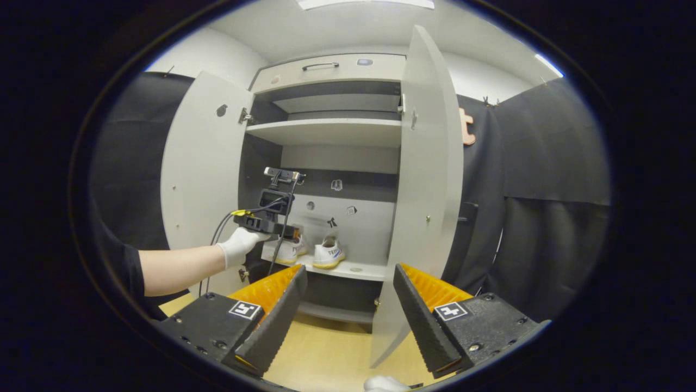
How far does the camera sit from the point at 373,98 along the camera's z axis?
506 millimetres

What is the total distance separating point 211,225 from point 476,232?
1262 mm

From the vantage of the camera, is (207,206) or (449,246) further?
(207,206)

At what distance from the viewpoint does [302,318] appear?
0.523m

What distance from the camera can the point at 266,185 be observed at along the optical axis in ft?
2.084

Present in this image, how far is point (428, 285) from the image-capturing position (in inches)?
3.97

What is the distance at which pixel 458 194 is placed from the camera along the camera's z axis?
0.424 ft

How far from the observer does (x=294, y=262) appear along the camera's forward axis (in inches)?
18.62

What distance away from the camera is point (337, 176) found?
69.9 centimetres

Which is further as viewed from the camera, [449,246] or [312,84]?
[312,84]

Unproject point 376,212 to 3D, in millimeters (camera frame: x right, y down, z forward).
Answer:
(106, 56, 687)

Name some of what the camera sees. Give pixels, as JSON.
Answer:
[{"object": "floor", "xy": [325, 354]}]

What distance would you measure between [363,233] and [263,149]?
0.548 metres

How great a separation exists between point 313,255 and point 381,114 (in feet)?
2.210

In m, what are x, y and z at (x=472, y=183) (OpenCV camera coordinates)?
(0.728, -0.114, 0.843)

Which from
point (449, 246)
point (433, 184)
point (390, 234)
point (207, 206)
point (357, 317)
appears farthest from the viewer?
point (390, 234)

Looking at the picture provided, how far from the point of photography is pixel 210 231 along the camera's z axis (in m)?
0.358

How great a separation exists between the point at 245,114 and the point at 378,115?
0.507 m
